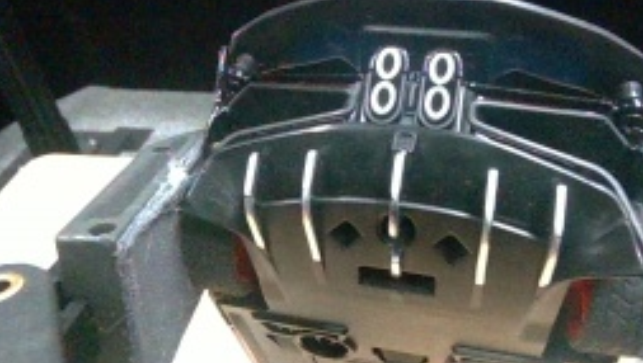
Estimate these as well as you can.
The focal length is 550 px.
What depth does the camera see the spot at pixel 115,24 at? I need it in centimetres.
=> 150.3 cm
Which one is closer to the lens, the spot at pixel 207,29 or the spot at pixel 166,239, in this image?
=> the spot at pixel 166,239
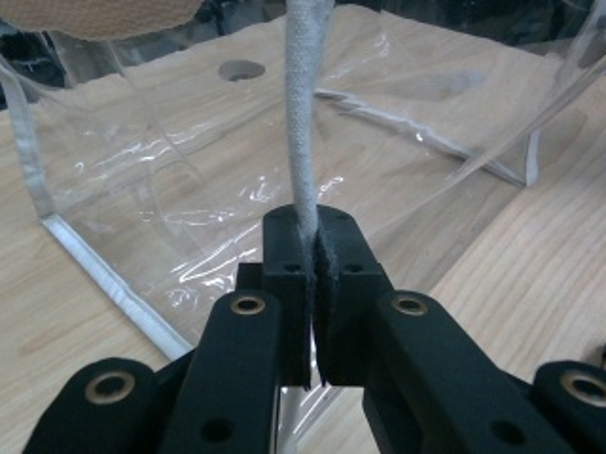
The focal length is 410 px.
What depth does the camera see the spot at pixel 353,263 at? I need it in centimetres.
=> 8.2 cm
Which one is closer to the lens, the spot at pixel 16,398 or the bag located at 177,178, in this image?
=> the spot at pixel 16,398
